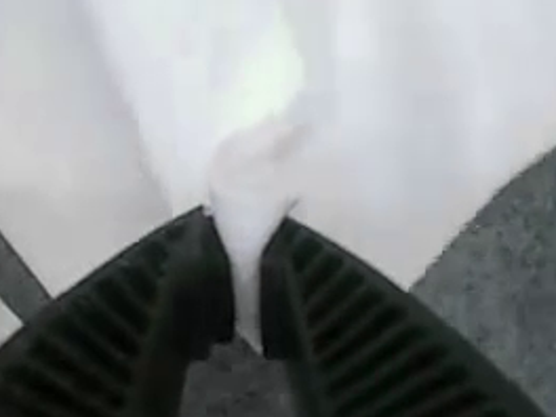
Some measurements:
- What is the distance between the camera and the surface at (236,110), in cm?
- 18.8 cm, roughly.
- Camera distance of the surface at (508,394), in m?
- Looks like 0.097 m.
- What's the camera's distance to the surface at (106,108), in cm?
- I'd say 19.3 cm.
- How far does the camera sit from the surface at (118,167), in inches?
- 7.9 in or so.
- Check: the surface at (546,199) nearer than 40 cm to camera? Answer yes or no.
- yes
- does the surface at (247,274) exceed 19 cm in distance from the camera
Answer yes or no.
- no
